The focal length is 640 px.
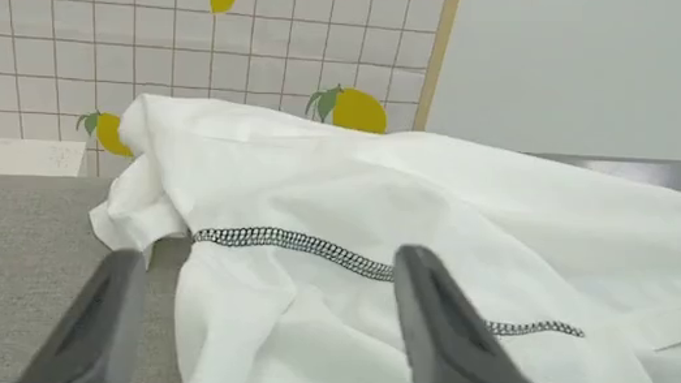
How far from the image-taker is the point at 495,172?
0.340 m

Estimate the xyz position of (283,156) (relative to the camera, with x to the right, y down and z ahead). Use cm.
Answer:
(-2.7, -1.6, 28.8)

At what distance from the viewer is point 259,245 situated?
25.3 cm

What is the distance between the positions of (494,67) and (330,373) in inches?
37.90

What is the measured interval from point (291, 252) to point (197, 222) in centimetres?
4.0

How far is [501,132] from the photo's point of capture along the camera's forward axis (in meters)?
1.181

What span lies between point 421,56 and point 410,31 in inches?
1.51

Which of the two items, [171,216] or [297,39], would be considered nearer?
[171,216]

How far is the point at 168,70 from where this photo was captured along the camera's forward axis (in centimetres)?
81.4

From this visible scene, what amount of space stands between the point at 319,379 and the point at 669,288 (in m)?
0.174

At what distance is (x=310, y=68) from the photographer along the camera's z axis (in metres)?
0.860

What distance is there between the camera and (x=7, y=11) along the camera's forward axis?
72.8 centimetres

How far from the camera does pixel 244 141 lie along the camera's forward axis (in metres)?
0.299

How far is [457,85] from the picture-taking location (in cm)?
111.1

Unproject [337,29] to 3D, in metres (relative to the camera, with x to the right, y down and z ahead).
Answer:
(-0.007, -0.209, 0.841)

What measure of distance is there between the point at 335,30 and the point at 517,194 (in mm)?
560

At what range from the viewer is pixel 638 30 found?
1145mm

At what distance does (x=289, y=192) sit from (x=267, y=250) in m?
0.027

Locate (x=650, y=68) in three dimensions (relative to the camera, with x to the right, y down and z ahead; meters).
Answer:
(0.525, -0.210, 1.188)
